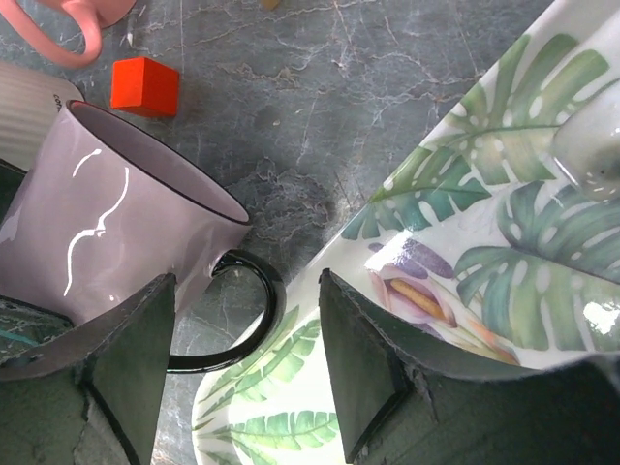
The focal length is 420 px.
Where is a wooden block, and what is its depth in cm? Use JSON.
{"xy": [145, 81], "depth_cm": 21.6}
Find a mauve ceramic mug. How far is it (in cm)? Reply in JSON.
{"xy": [120, 218], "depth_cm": 14.1}
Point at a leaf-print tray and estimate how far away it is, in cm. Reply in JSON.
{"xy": [513, 265], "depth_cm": 14.0}
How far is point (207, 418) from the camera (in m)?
0.204
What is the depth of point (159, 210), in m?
0.141
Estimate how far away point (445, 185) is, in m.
0.153
